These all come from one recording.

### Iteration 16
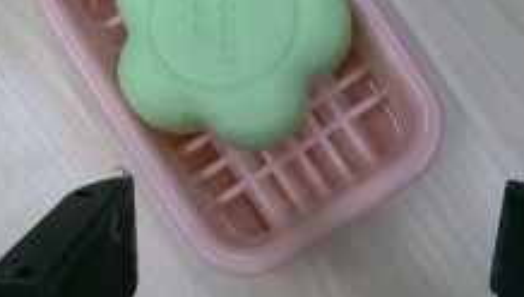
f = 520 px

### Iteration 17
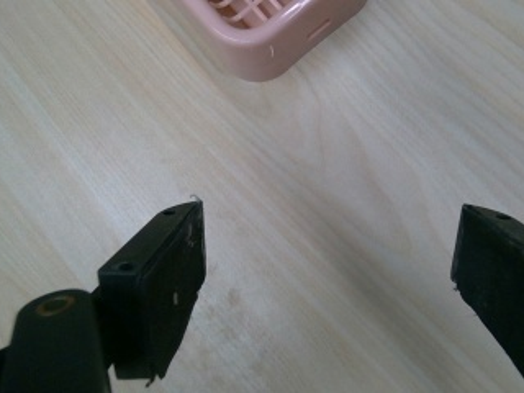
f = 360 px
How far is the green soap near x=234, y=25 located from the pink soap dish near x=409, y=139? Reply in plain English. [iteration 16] roughly 2.4 in
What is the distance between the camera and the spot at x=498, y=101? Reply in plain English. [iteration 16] Roughly 7.1 in.
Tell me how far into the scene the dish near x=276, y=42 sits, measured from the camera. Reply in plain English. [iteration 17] About 5.9 in from the camera.
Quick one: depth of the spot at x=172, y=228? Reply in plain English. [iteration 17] 3.3 in or so.
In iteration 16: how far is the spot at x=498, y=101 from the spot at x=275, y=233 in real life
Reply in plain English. Close to 3.6 in.
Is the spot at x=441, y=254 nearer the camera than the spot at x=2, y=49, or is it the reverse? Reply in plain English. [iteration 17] The spot at x=441, y=254 is closer to the camera.
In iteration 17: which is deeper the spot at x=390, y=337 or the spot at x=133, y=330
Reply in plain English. The spot at x=390, y=337 is farther.
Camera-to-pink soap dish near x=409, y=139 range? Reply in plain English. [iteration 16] 6.1 in or so.
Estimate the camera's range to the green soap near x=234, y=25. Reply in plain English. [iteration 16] 5.3 in, roughly.
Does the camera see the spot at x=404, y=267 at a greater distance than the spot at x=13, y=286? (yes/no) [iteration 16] yes
